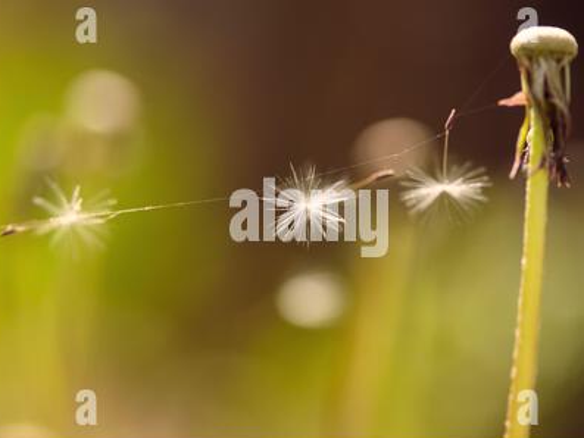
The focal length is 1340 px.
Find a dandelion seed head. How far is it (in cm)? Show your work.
Position in the image: (444, 188)
Edges: (402, 194), (489, 184)
Span in the image = √((489 − 402)² + (194 − 184)²) = 88 px
Real span ≈ 1.5 cm
Depth = focal length × real span ÷ span in the image = 1340 × 1.5 ÷ 88 = 22.8 cm
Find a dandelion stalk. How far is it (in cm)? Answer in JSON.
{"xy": [540, 171], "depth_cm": 17.2}
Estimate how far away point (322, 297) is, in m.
0.299
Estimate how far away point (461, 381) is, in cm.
31.2
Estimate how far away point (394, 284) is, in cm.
26.3
